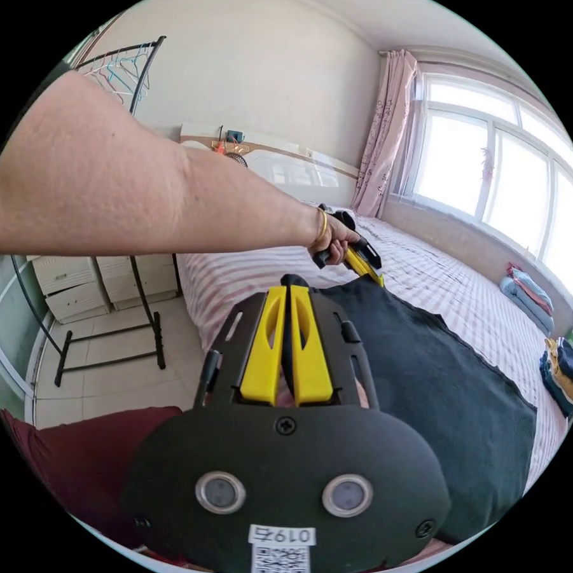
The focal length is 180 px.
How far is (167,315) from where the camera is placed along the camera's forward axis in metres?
1.456

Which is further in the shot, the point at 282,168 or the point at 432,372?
the point at 282,168

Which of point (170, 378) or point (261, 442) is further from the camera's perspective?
point (170, 378)

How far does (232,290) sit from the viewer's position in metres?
0.489

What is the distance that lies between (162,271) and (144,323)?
0.517 m

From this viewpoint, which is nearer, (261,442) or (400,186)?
(261,442)

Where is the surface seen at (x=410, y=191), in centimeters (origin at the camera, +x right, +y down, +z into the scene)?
(216.8, -166.8, 242.5)

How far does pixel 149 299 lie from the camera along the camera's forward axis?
1.526 m

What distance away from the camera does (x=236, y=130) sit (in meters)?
1.492

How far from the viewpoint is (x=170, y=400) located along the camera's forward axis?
844mm

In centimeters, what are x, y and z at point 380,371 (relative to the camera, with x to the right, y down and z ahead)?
(18.0, 16.1, 29.1)

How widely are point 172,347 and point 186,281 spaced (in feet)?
2.703

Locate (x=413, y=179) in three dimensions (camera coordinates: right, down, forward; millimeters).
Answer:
(2218, -1874, 2318)

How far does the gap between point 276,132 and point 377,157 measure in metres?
1.746

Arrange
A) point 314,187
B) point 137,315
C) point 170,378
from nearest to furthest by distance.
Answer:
point 170,378 < point 137,315 < point 314,187

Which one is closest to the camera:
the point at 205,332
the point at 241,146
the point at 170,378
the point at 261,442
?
the point at 261,442

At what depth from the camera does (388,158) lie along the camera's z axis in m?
2.172

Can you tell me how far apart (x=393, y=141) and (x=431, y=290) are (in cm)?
282.5

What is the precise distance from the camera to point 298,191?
2.268 m

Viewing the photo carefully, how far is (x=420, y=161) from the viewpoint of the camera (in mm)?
2139

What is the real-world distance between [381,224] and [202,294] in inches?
108.07

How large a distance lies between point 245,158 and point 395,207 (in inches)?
97.34

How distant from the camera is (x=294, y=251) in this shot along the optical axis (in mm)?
834
